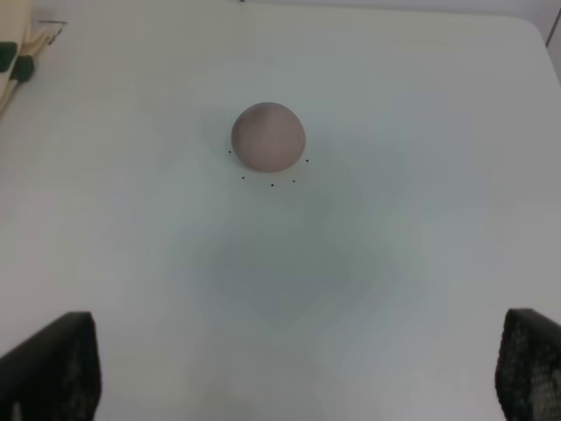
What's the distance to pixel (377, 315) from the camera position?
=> roughly 39.2 cm
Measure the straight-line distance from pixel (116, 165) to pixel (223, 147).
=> roughly 10.0 cm
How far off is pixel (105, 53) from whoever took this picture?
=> roughly 61.0 cm
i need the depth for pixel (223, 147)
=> roughly 50.9 cm
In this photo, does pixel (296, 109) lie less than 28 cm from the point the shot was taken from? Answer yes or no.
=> no
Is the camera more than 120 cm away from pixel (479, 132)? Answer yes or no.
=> no
